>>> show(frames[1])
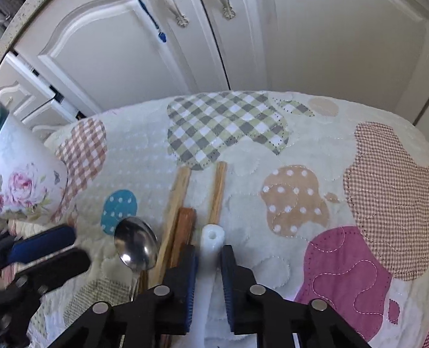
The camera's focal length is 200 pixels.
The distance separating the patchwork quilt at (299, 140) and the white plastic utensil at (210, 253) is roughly 10.5 cm.
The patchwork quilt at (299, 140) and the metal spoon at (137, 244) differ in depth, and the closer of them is the metal spoon.
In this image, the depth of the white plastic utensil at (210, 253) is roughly 11.5 cm.
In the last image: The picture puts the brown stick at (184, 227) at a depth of 13.0 cm.
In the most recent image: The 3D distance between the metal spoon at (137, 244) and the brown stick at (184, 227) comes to 3.5 cm.
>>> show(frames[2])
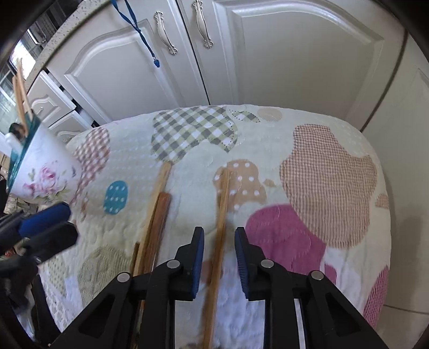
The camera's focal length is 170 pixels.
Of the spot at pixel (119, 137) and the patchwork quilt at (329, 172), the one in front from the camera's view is the patchwork quilt at (329, 172).
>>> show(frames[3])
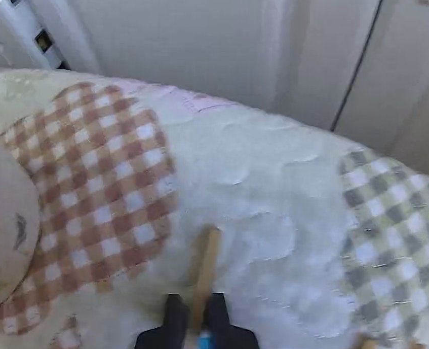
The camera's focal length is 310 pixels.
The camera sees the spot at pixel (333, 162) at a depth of 14.2 cm.
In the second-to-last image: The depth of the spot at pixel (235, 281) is 11.8 cm.
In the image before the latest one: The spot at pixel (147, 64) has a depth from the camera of 26.0 cm.
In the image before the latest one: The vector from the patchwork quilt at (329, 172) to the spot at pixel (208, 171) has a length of 12.1 cm.
